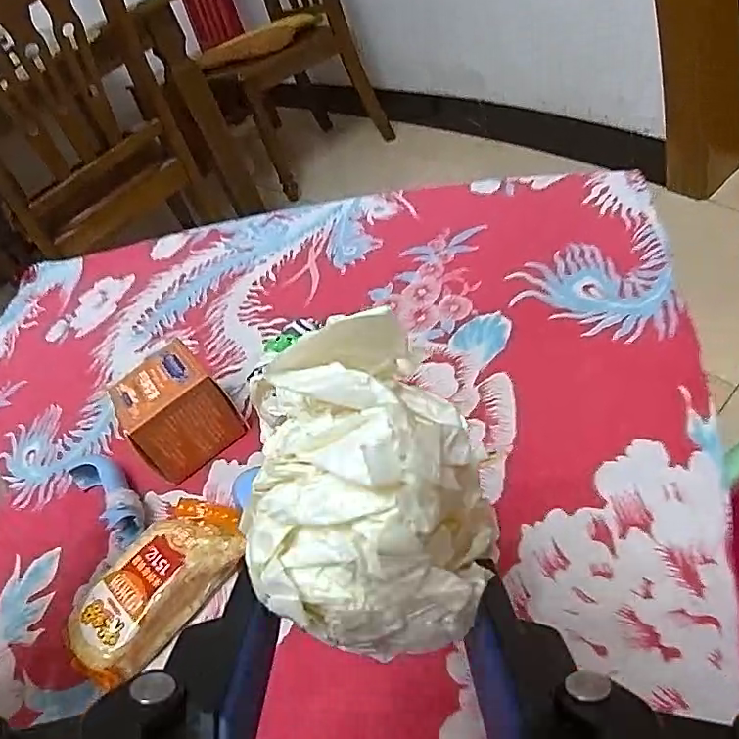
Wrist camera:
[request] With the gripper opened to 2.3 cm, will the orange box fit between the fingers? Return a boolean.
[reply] False
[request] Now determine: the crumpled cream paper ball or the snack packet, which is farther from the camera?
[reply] The snack packet
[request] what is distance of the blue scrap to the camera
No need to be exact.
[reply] About 28 cm
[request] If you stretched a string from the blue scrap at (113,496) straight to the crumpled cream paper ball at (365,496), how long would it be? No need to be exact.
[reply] About 22 cm
